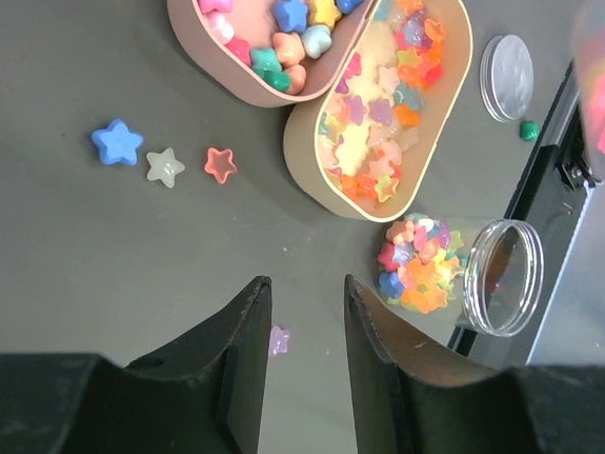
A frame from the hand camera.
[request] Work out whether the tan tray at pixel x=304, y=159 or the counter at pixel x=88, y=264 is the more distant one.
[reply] The tan tray
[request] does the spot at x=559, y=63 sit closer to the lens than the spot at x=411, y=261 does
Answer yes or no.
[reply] No
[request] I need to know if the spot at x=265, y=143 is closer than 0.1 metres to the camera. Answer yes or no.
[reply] No
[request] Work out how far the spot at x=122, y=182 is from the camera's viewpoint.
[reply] 0.224 metres
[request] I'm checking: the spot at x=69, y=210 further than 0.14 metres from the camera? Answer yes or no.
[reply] Yes
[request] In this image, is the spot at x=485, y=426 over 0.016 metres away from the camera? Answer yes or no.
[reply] Yes
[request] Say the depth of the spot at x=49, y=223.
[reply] 0.205 metres
